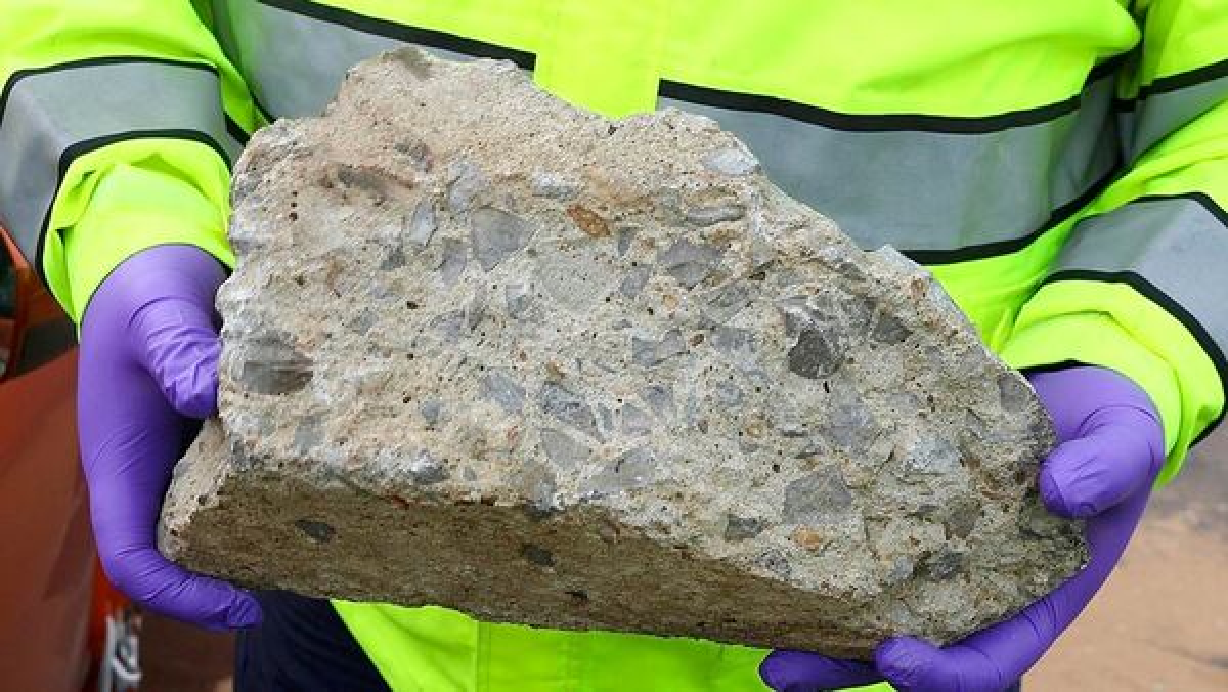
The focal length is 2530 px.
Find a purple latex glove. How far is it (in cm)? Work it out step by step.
Pixel: (152, 422)
Opposite edges: (144, 254), (156, 611)
Span in pixels = sqrt((156 - 144)^2 + (611 - 254)^2) = 357 px
True span ≈ 14.6 cm
Distance from the camera = focal length * true span / span in pixels = 2530 * 14.6 / 357 = 103.5 cm
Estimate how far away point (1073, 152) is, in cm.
117.2
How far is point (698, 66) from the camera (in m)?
1.033
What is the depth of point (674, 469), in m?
0.949
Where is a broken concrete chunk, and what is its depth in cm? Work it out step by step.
Pixel: (596, 383)
Opposite edges: (220, 293), (1079, 539)
Span in pixels = sqrt((1079 - 220)^2 + (539 - 293)^2) = 894 px
True span ≈ 34.5 cm
Distance from the camera = focal length * true span / span in pixels = 2530 * 34.5 / 894 = 97.6 cm
